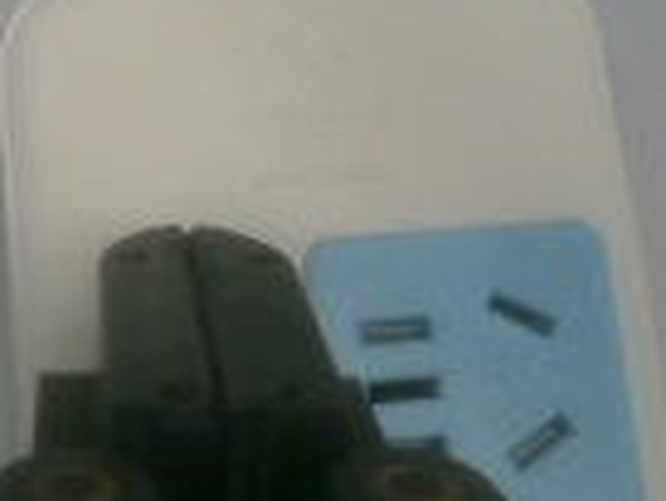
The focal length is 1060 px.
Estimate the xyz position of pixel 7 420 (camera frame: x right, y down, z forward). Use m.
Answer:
(-0.042, 0.022, 0.133)

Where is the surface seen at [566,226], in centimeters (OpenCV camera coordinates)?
(2.5, -0.3, 12.6)

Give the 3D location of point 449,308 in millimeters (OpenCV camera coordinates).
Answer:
(12, 6, 120)

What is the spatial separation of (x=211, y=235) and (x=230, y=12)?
0.026 metres

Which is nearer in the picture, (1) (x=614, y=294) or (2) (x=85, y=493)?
(2) (x=85, y=493)

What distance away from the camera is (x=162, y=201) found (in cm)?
11.4

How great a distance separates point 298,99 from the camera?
120 mm

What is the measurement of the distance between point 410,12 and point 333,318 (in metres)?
0.037

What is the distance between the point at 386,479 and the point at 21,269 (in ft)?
0.170

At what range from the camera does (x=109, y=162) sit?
0.113 metres

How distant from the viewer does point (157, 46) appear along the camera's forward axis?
4.61 inches

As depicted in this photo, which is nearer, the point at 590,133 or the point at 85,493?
the point at 85,493

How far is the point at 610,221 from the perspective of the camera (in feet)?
0.420

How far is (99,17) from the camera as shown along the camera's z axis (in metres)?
0.116

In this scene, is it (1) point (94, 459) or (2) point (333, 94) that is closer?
(1) point (94, 459)

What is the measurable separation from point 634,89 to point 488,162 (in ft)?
0.169

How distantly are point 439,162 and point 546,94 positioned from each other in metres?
0.015

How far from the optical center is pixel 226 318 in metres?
0.084

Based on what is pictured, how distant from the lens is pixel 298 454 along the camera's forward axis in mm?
79

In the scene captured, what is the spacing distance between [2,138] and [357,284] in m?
0.042

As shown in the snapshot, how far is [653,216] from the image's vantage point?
0.165 metres
